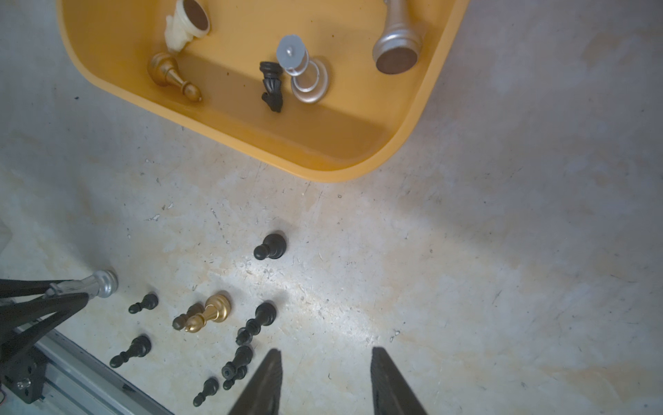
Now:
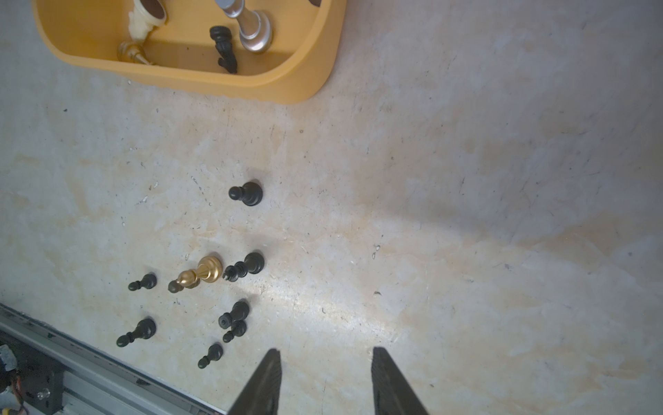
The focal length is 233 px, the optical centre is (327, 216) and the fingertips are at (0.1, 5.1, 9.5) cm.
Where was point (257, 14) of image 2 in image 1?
[316, 66]
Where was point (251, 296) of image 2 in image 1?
[257, 343]
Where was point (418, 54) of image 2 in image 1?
[483, 154]
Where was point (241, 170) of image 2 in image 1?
[267, 217]
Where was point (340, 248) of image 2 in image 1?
[359, 322]
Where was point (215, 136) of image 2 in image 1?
[244, 174]
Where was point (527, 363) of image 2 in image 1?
out of view
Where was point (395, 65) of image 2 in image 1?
[455, 157]
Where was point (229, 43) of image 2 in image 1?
[278, 80]
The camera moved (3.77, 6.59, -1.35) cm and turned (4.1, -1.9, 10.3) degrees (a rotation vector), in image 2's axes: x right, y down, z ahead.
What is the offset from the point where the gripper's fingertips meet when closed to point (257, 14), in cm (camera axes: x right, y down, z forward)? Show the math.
Match in image 1: (316, 66)
Lens distortion: small
With the camera's turn undone = (316, 66) rotated by (-4.1, 1.9, -10.3) degrees = (300, 92)
Disparity in y = 92 − 14 = 78 px
Pixels from centre = 92 − 216 = -124 px
Depth = (focal length × move down − pixels from centre × move ahead) / disparity = (233 × 6.59 − (-124) × (-1.35)) / 78 = (1535.47 − 167.4) / 78 = 1368.07 / 78 = 17.5 cm
Right of the camera ≈ -5.3 cm
Down from the camera ≈ -14.2 cm
From the fingertips = (right, down, depth) − fingertips = (-5.3, -14.2, 17.5) − (0.1, 5.1, 9.5) = (-5.4, -19.3, 8.0) cm
Would closing now pinch that exact spot? no
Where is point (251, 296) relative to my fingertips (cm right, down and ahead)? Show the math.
Match in image 1: (257, 343)
Lens distortion: small
With the camera's turn undone = (257, 343) rotated by (-4.1, 1.9, -10.3) degrees = (289, 375)
Disparity in y = 375 − 296 = 79 px
Pixels from centre = 375 − 216 = 159 px
Depth = (focal length × move down − pixels from centre × move ahead) / disparity = (233 × 6.59 − 159 × (-1.35)) / 79 = (1535.47 − (-214.65)) / 79 = 1750.12 / 79 = 22.2 cm
Right of the camera ≈ -7.3 cm
Down from the camera ≈ 7.1 cm
From the fingertips = (right, down, depth) − fingertips = (-7.3, 7.1, 22.2) − (0.1, 5.1, 9.5) = (-7.4, 2.0, 12.7) cm
Would closing now pinch that exact spot? no
